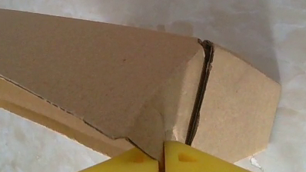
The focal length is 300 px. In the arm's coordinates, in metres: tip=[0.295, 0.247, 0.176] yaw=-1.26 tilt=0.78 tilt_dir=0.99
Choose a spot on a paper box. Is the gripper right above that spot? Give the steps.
Paper box: pixel (107, 79)
Spot straight below the gripper: (223, 133)
Offset right in the picture ≈ -0.015 m
Offset up in the picture ≈ 0.024 m
Picture right, in the arm's axes = (cos(yaw), sin(yaw)) = (cos(-1.26), sin(-1.26)) = (0.306, -0.952)
Picture up, in the arm's axes = (-sin(yaw), cos(yaw)) = (0.952, 0.306)
Move = offset right × picture right + offset up × picture up = -0.015 × (0.306, -0.952) + 0.024 × (0.952, 0.306) = (0.018, 0.022) m
Goal = tip + move = (0.295, 0.247) + (0.018, 0.022) = (0.313, 0.269) m
Length of the move = √(0.018² + 0.022²) = 0.028 m
Lined up (within 0.02 m)? 0.028 ≥ 0.02, so no
